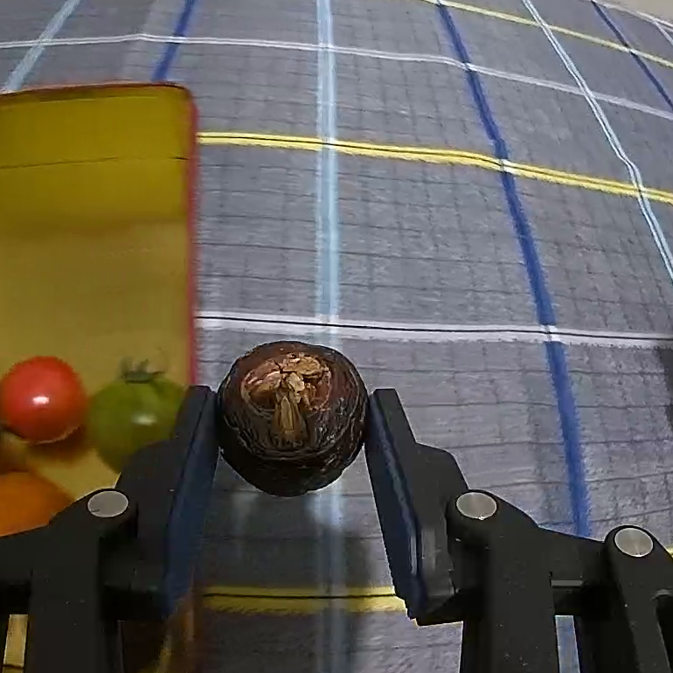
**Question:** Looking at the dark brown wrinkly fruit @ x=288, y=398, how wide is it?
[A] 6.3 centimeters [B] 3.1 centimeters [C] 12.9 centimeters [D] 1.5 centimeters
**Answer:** B

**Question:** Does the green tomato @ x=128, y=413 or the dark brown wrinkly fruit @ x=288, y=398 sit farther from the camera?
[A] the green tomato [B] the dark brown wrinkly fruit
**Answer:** A

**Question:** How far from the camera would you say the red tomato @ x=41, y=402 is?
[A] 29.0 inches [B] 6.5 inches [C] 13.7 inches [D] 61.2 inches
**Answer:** B

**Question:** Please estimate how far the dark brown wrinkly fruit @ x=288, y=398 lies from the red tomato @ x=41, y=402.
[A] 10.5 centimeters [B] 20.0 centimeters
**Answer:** A

